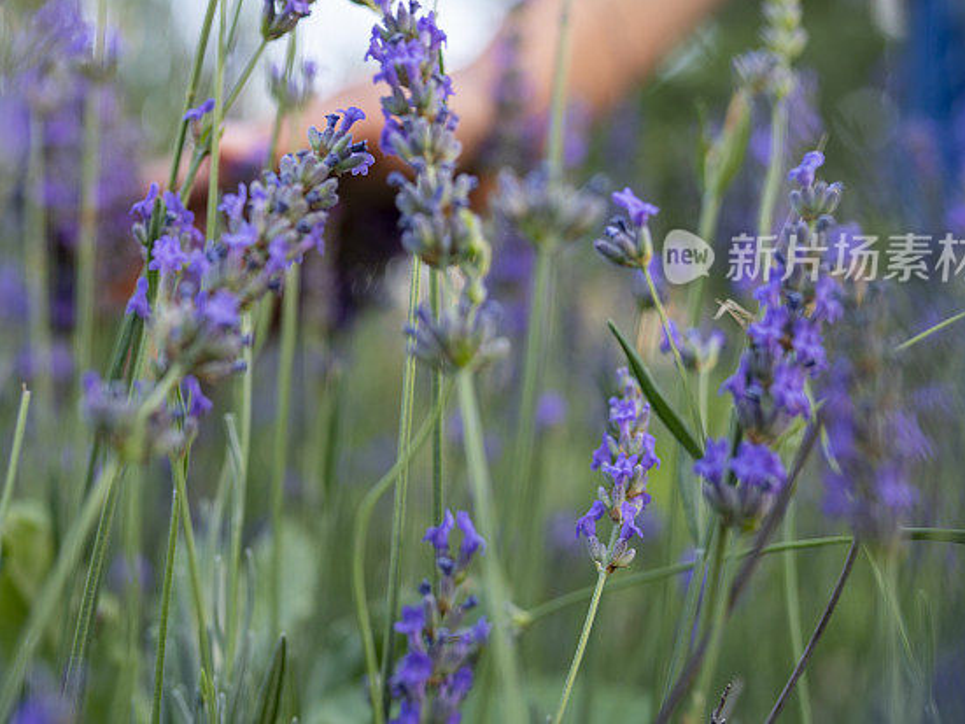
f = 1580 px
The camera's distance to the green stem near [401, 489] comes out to 0.242 meters.
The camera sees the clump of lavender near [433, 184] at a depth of 0.214 meters.
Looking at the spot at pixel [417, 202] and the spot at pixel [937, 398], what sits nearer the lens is the spot at pixel [417, 202].
